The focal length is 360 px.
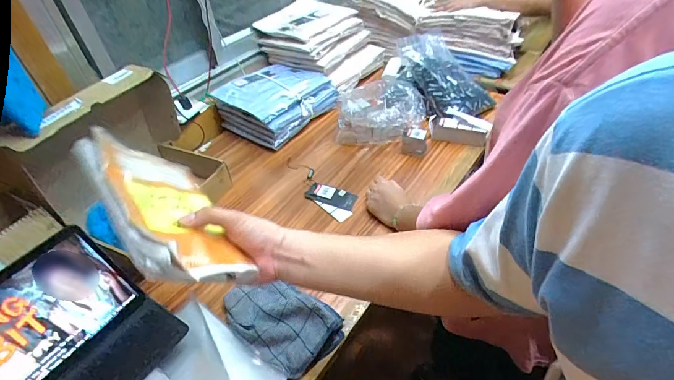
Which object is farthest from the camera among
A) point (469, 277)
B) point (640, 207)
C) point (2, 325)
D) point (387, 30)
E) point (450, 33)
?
point (387, 30)

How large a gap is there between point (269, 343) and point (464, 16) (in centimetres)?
100.4

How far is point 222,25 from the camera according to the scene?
1.09 metres

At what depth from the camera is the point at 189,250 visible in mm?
369

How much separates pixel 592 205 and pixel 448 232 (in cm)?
23.0

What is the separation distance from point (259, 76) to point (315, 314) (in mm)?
668

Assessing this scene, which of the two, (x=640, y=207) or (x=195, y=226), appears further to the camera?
(x=195, y=226)

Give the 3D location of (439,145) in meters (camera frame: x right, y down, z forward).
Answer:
(0.254, -0.111, 0.897)

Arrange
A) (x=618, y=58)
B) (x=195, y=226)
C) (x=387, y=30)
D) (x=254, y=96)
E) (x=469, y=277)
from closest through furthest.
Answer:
(x=618, y=58), (x=469, y=277), (x=195, y=226), (x=254, y=96), (x=387, y=30)

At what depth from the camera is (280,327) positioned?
21.81 inches

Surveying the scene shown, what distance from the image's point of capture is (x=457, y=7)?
1.08 metres

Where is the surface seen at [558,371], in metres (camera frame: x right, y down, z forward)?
(0.246, 0.201, 0.402)

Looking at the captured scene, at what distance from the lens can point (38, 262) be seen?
524mm

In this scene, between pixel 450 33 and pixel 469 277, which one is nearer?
pixel 469 277

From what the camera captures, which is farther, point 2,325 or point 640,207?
point 2,325

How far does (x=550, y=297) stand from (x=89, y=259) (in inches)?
24.50

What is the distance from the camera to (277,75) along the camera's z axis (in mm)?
982

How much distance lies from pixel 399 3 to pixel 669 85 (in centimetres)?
104.3

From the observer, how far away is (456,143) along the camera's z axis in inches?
34.93

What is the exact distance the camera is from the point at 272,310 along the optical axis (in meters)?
0.58

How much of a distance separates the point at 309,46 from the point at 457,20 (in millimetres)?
446

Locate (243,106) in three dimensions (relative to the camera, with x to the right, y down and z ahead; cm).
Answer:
(-23.0, -20.6, 88.7)

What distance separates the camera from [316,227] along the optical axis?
0.74 metres
